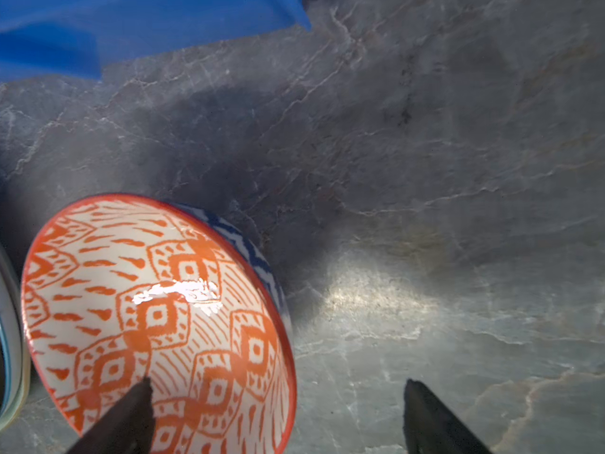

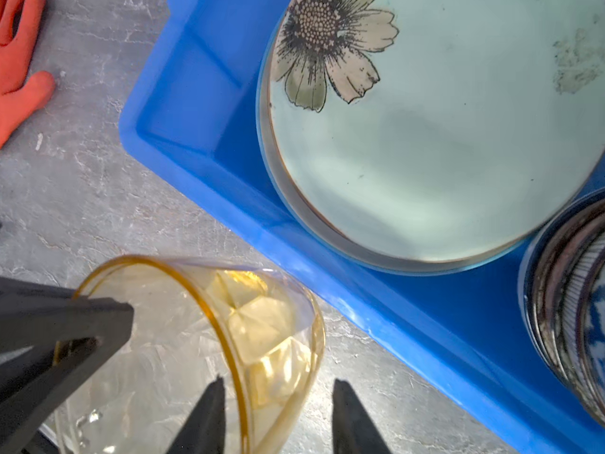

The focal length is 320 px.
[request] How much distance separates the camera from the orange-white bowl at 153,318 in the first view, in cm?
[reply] I'd estimate 16.2 cm.
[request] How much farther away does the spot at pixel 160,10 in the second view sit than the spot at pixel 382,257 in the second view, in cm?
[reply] 7.7 cm farther.
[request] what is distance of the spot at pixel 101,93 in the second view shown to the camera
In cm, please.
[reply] About 29.1 cm from the camera.
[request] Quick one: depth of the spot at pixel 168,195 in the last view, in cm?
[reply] The camera is 28.2 cm from the spot at pixel 168,195 in the last view.
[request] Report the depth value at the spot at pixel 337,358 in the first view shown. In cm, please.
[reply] Looks like 16.2 cm.
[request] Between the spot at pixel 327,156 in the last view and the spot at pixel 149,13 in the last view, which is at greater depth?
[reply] The spot at pixel 149,13 in the last view, by depth.
